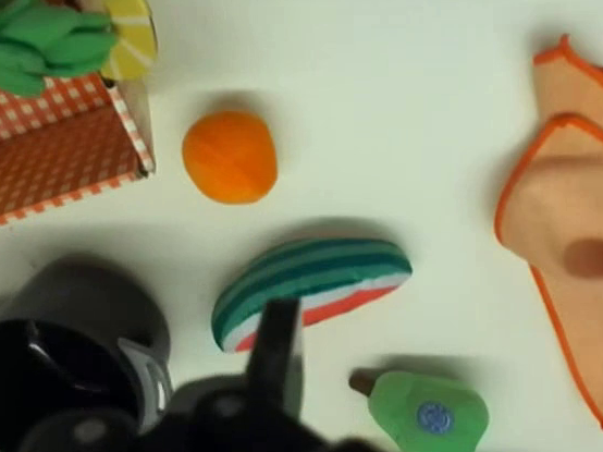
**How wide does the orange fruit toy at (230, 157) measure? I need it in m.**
0.051 m

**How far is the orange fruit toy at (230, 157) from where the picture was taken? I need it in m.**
0.448 m

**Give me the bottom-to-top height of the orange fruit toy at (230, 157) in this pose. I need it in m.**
0.045 m

